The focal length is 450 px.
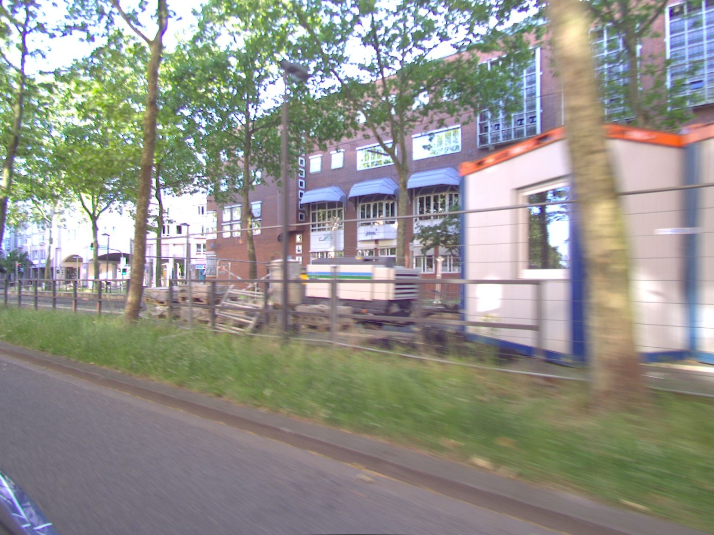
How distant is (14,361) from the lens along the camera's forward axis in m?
7.75

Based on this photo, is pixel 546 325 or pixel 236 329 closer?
pixel 546 325

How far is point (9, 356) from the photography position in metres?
8.26

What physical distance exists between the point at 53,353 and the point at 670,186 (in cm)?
908

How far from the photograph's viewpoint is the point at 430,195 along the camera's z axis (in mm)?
32814

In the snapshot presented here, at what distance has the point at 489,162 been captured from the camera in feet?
21.3

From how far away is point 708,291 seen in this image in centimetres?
522

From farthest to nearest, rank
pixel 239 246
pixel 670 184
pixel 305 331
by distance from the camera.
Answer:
pixel 239 246, pixel 305 331, pixel 670 184

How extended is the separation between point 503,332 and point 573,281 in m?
0.96

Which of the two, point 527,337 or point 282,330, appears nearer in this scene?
point 527,337

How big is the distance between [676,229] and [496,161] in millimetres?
2845

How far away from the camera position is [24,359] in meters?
7.79

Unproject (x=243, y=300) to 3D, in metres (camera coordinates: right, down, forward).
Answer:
(-2.16, 0.60, 8.50)

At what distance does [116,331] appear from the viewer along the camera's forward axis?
8316 mm

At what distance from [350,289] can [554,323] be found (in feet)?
16.7

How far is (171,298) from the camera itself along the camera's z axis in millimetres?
10819

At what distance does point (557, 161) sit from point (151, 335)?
700 cm

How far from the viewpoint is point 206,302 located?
9.60 metres

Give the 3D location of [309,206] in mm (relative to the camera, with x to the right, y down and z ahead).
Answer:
(-4365, -5511, 41281)

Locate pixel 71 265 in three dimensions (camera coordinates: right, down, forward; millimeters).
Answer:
(-47731, -244, 74653)

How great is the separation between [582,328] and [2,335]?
37.5 ft

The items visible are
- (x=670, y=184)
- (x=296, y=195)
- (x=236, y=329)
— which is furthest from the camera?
(x=296, y=195)

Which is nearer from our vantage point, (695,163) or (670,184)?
(670,184)
